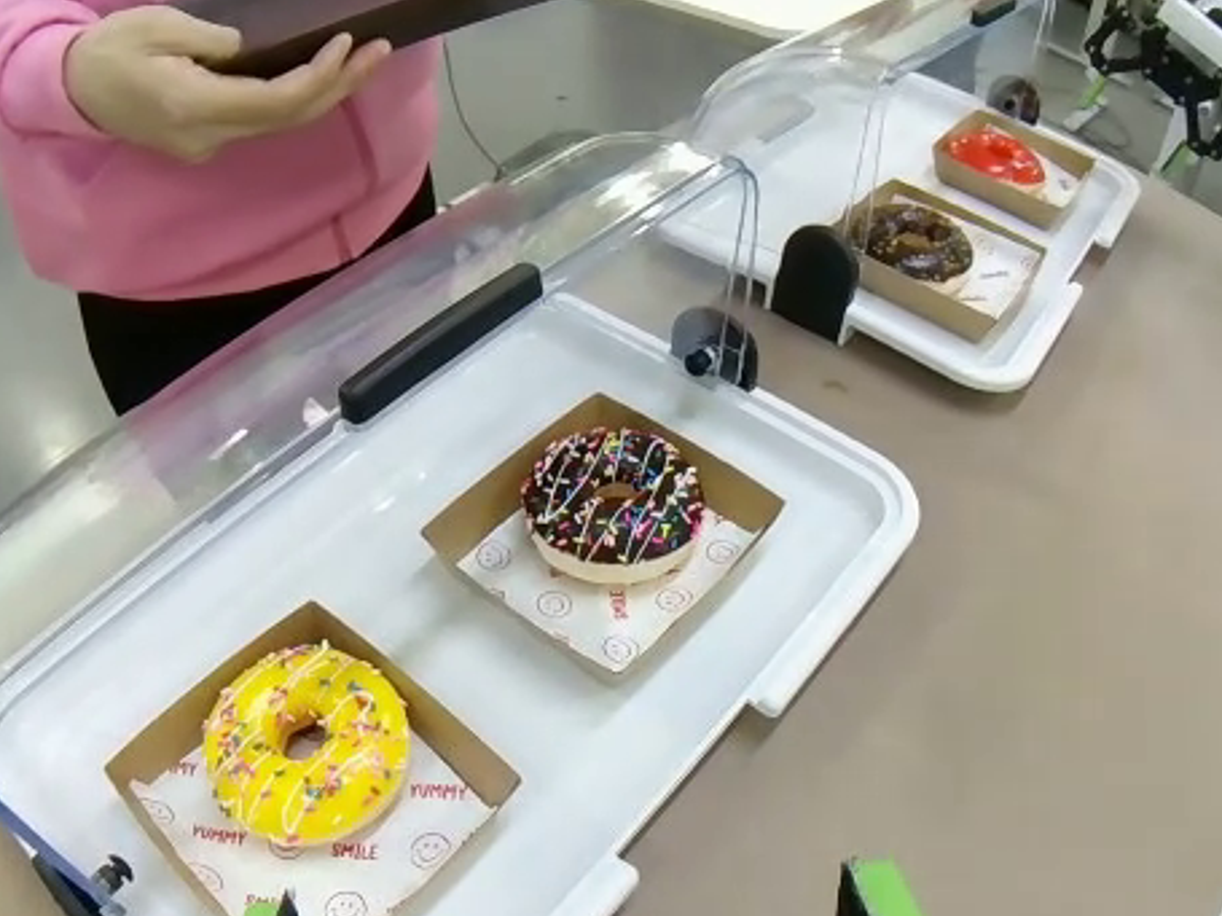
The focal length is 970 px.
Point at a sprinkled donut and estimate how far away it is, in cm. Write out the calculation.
Pixel: (613, 509)
Opposite edges: (530, 527), (699, 484)
Size in the image = sqrt((699 - 530)**2 + (527 - 484)**2) = 174 px
True size ~ 9.0 cm
Depth = focal length * true size / size in the image = 970 * 9.0 / 174 = 50.2 cm
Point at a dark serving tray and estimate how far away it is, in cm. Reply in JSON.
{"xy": [272, 6], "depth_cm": 39.9}
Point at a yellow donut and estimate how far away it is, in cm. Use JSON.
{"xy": [315, 799], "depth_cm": 39.9}
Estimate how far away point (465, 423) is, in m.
0.57
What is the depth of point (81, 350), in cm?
203.0
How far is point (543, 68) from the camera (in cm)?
257.3
